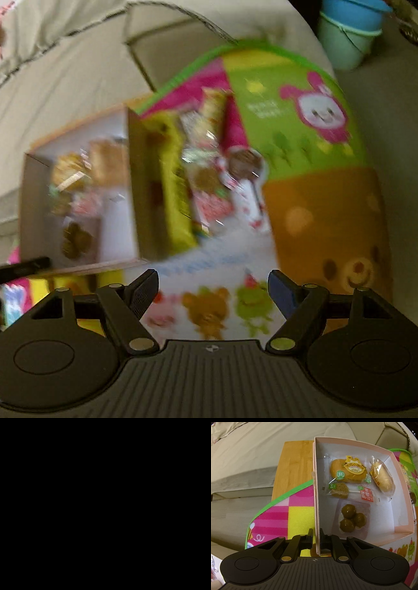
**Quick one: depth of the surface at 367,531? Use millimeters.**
The depth is 166 millimeters.

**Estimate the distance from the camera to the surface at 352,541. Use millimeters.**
Roughly 85 millimeters from the viewpoint.

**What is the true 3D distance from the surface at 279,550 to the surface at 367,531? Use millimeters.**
I'd say 167 millimeters.

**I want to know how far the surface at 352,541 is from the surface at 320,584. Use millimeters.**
58 millimeters

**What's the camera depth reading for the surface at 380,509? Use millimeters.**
It's roughly 175 millimeters from the lens.

